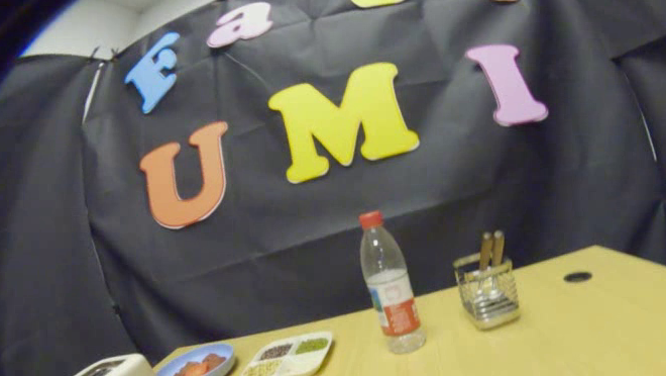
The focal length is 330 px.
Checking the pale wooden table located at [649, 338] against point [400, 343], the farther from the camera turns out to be point [400, 343].
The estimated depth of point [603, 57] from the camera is 0.71 metres.
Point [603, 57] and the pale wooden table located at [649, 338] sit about 1.02 metres from each other.
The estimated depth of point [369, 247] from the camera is 0.44 metres.
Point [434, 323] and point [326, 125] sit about 0.64 metres from each other.
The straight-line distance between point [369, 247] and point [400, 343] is 0.17 metres.
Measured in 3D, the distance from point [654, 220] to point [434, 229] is 0.72 metres.
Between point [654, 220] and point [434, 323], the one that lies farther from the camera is point [654, 220].
